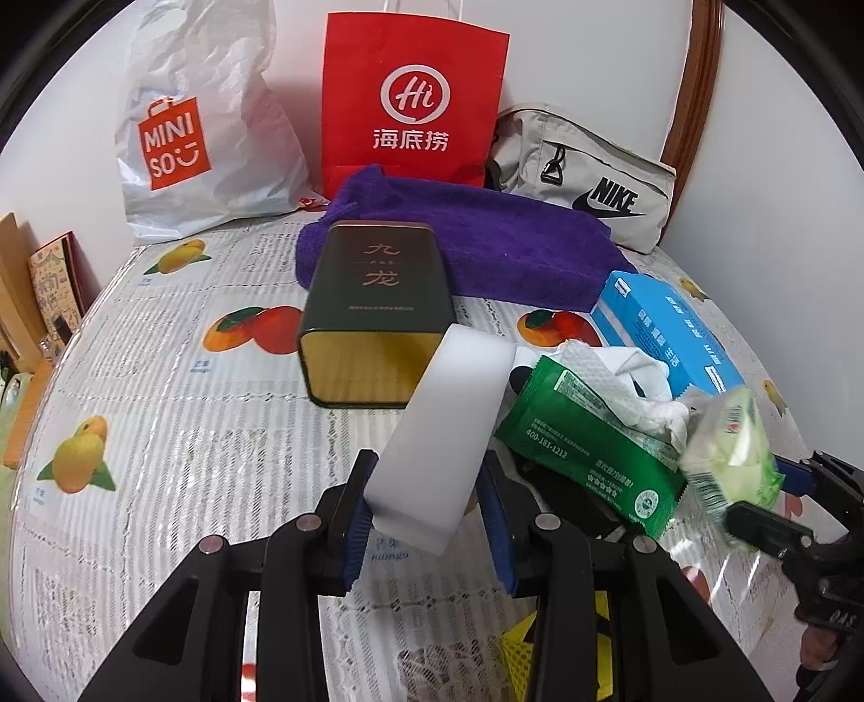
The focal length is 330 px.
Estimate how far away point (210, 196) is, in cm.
26.7
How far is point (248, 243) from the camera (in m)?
0.300
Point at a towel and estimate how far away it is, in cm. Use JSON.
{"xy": [505, 247], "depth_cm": 34.4}
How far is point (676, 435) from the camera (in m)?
0.145
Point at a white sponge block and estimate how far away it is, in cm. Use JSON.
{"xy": [418, 488], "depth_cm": 9.2}
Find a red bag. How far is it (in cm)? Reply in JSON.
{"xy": [391, 106], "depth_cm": 30.6}
